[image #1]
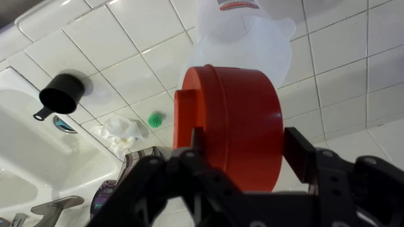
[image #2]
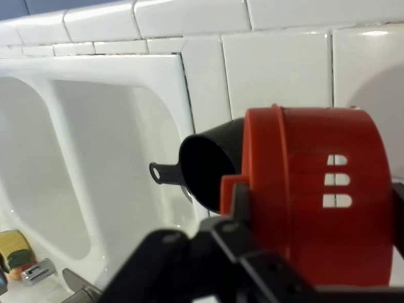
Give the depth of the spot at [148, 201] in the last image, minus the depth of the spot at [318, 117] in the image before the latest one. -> 26.4 cm
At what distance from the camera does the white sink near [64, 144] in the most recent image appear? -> 76.1 cm
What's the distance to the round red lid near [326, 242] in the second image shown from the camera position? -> 14.7 cm
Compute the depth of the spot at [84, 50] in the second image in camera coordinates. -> 52.7 cm
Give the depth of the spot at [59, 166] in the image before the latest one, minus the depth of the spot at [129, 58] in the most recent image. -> 50.6 cm
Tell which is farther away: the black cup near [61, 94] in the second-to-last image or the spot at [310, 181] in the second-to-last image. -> The black cup near [61, 94] in the second-to-last image
